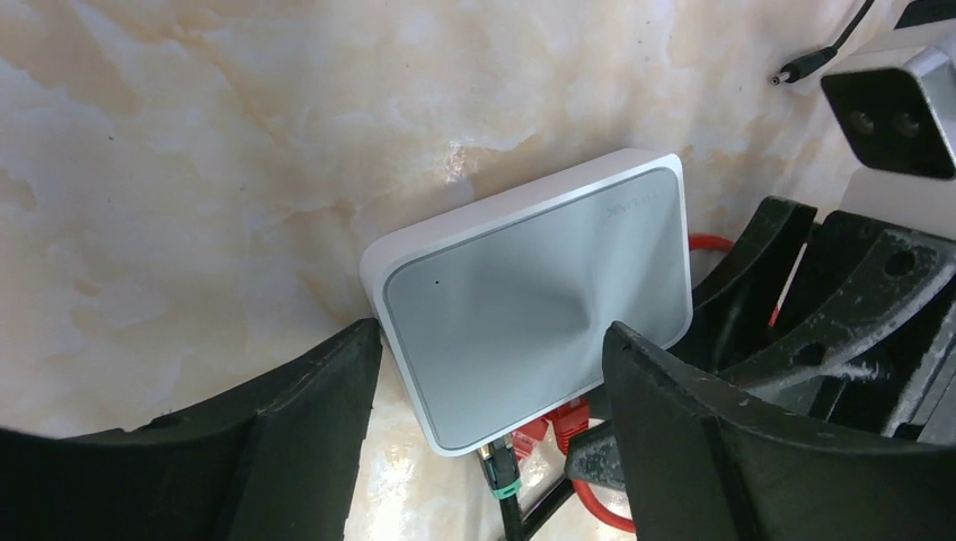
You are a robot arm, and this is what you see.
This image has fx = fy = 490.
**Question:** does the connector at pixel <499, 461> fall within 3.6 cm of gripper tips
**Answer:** No.

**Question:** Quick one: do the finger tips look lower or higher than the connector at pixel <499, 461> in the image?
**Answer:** Higher.

